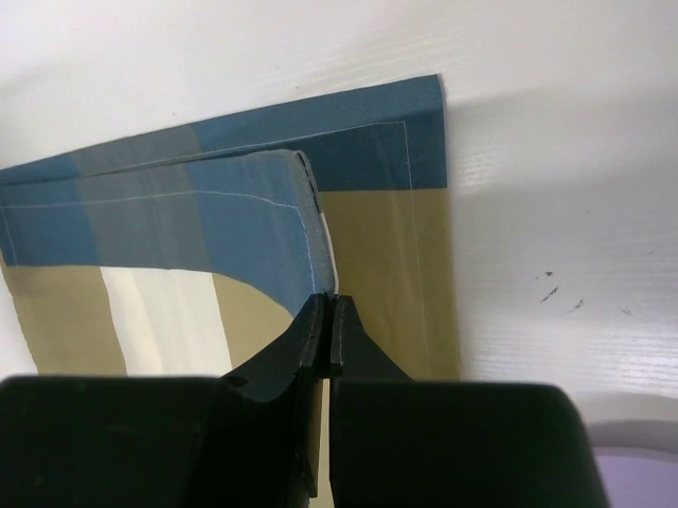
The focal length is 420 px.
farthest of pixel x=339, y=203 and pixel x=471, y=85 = pixel x=339, y=203
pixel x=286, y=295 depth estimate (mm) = 287
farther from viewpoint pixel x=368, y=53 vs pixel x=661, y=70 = pixel x=368, y=53
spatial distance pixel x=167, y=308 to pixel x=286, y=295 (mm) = 118
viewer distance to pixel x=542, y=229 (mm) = 211
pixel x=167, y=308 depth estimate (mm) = 339
